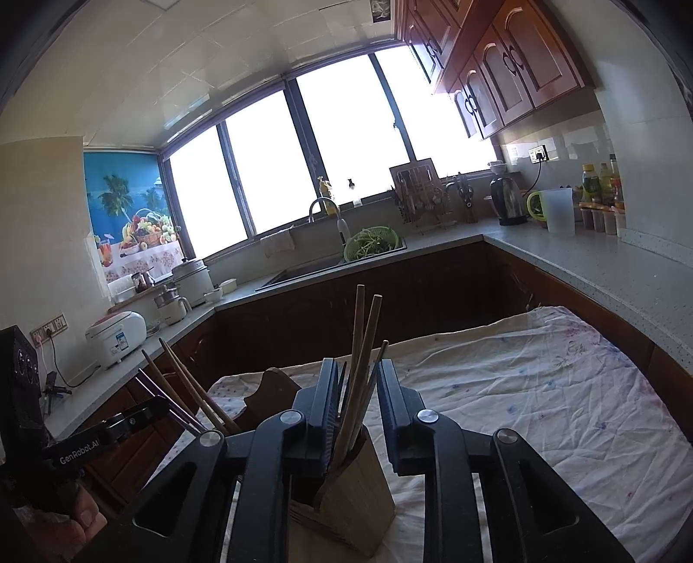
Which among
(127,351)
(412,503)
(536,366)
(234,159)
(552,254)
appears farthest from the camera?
(234,159)

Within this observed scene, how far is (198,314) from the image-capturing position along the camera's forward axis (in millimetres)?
1326

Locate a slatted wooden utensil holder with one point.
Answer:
(351, 490)

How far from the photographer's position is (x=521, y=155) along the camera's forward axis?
50.31 inches

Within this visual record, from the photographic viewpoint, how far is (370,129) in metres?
1.641

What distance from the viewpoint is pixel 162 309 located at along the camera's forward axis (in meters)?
1.283

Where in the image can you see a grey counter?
(607,269)

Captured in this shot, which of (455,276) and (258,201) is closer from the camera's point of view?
(455,276)

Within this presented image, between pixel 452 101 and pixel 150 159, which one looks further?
pixel 150 159

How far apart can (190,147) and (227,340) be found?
1.797m

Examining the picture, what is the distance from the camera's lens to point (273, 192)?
1.899 m

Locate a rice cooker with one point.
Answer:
[117, 338]

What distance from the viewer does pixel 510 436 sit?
5.9 cm

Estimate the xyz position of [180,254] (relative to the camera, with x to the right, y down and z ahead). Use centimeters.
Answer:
(-152.4, -38.0, 200.2)

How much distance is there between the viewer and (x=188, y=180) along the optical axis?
1915mm

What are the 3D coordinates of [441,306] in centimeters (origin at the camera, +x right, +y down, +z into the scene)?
(42.0, 4.3, 120.5)

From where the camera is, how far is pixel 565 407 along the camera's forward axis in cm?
23.7

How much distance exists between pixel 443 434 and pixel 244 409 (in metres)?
0.236

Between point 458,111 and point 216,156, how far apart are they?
75.03 inches

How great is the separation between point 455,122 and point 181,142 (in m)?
2.301
